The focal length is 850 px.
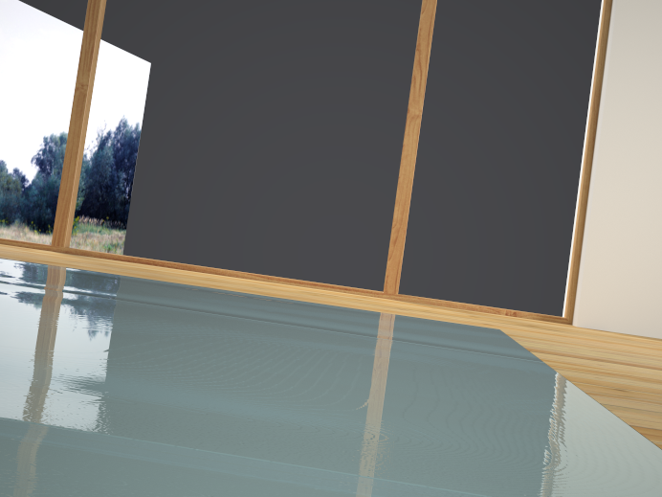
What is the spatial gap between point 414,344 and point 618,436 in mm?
1002

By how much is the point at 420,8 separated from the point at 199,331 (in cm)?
326

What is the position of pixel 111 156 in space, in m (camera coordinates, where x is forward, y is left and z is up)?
(4.78, 1.24, 0.52)

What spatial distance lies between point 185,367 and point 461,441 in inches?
19.0

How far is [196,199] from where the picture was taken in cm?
473

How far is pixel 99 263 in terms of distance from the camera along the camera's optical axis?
13.5ft

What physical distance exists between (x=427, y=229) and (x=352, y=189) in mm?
463

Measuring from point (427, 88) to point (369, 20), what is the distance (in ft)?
1.63

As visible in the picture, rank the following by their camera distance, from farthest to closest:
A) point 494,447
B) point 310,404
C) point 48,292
point 48,292
point 310,404
point 494,447

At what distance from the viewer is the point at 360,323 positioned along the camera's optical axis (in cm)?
268

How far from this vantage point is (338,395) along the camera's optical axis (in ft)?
4.17

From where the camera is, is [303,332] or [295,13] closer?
[303,332]

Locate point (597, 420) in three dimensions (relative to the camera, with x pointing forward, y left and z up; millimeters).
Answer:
(1362, -425, -274)

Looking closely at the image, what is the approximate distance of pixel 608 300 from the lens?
14.3ft

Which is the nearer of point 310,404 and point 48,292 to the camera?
point 310,404

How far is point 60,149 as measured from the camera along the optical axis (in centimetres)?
480

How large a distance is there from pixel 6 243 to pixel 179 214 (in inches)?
39.5

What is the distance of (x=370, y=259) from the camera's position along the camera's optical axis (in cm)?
463

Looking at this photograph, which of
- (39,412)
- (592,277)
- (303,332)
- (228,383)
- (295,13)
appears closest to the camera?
(39,412)

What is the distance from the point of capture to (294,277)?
4665mm

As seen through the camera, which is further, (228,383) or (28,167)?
(28,167)

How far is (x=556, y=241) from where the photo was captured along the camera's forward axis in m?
4.54

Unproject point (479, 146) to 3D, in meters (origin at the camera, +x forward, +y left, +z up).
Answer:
(4.58, -0.81, 0.56)
